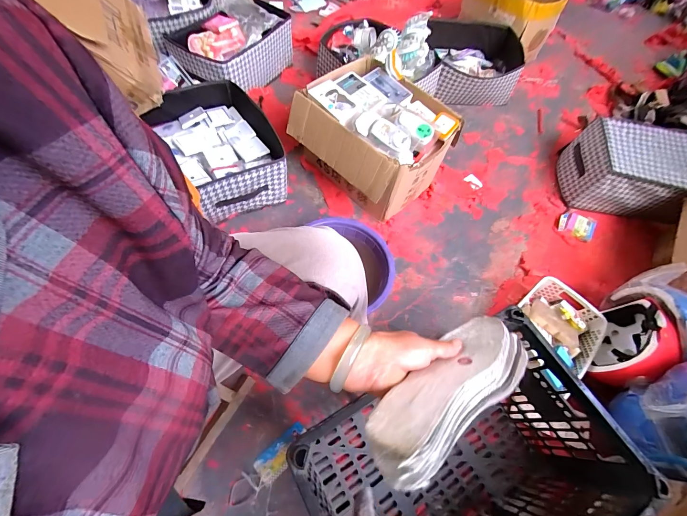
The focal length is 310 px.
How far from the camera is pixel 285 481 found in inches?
25.86

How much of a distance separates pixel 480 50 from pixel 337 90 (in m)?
0.978

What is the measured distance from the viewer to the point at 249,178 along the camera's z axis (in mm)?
849

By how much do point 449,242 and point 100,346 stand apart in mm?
961

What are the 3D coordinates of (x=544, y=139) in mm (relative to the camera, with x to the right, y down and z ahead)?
(842, -495, 1293)

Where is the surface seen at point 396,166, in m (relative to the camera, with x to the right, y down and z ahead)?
(0.130, -0.226, 0.763)

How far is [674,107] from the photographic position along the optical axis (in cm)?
125.1

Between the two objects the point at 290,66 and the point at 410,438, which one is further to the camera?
the point at 290,66

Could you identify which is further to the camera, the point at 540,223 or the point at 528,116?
the point at 528,116

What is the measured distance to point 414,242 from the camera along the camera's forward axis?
0.987m

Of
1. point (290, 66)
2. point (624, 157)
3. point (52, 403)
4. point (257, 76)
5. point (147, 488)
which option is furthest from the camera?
point (290, 66)

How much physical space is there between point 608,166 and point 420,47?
2.456 ft

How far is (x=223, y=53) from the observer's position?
1.183 m

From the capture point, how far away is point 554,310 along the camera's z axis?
86.4 cm

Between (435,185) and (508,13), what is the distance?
89.8cm

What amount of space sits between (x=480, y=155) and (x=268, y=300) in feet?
3.900

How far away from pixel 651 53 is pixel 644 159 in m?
1.218

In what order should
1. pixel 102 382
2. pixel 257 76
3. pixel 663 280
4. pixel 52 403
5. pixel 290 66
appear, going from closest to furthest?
pixel 52 403, pixel 102 382, pixel 663 280, pixel 257 76, pixel 290 66

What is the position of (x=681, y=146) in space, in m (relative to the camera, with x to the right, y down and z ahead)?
(1.136, -0.373, 1.044)

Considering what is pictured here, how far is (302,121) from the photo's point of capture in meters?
0.888

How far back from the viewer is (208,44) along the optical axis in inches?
47.25

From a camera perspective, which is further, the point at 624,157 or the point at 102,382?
the point at 624,157

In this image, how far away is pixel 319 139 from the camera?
2.903 feet
